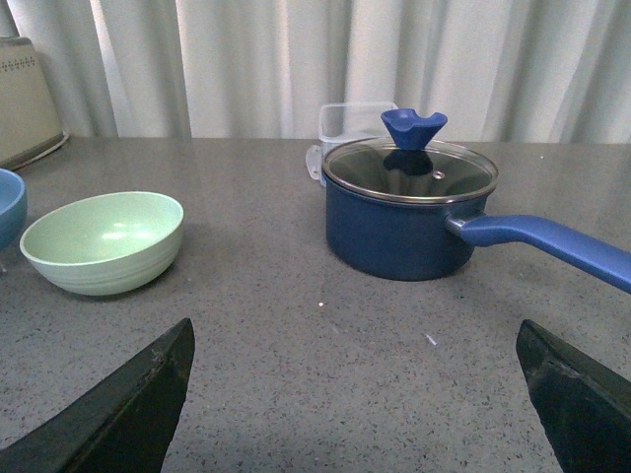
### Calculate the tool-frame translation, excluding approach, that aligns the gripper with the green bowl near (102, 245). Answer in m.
Move 0.230 meters left and 0.137 meters down.

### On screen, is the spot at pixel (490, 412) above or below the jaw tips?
The spot at pixel (490, 412) appears below the jaw tips in the picture.

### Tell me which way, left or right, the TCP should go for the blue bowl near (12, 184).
Left for the blue bowl near (12, 184).

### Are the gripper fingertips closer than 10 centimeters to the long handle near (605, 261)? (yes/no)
no

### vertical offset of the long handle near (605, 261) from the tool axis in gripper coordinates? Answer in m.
Move the gripper 0.060 meters down.

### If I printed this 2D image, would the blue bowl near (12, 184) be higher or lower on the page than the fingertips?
The blue bowl near (12, 184) is higher in the 2D image.

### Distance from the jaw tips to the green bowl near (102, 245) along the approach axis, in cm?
It's 27.1 centimeters.

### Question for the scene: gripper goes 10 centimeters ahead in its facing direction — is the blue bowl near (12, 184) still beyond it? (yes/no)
yes

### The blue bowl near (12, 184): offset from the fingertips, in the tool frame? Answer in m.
It's 0.315 meters left, 0.077 meters down and 0.291 meters forward in the gripper's frame.

